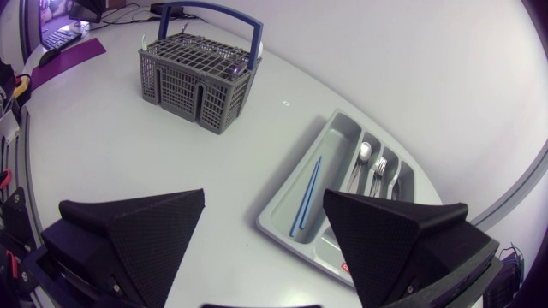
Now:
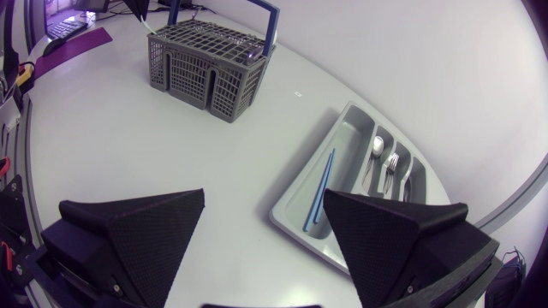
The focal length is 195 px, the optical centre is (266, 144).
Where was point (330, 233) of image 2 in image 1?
[315, 237]
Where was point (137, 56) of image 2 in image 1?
[129, 69]
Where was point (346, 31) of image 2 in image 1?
[333, 38]
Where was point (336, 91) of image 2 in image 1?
[324, 99]
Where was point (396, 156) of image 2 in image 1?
[383, 160]
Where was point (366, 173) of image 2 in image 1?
[353, 178]
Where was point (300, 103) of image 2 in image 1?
[287, 112]
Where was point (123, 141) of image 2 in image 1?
[118, 154]
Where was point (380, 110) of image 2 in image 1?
[369, 115]
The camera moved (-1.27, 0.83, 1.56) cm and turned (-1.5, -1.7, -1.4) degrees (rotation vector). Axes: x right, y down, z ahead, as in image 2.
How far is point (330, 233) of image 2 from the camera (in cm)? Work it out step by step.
Same point in image 1: (315, 237)
Lens distortion: too large to triangulate
Depth by eye ≈ 22.9 cm
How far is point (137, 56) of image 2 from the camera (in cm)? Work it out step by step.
Same point in image 1: (129, 69)
Lens distortion: too large to triangulate
Depth by eye ≈ 40.9 cm
